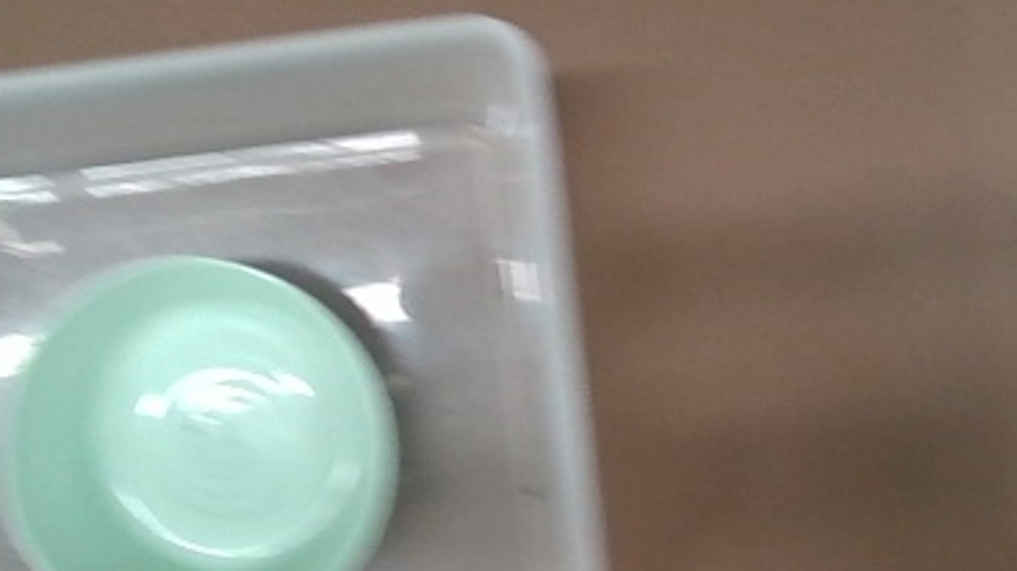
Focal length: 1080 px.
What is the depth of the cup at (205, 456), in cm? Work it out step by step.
True size ≈ 12.9 cm
Opposite edges: (25, 366), (377, 542)
Size in the image = √((377 − 25)² + (542 − 366)²) = 394 px
Depth = focal length × true size ÷ size in the image = 1080 × 12.9 ÷ 394 = 35.4 cm
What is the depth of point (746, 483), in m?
0.380
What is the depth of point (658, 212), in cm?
37.4
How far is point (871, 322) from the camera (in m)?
0.379
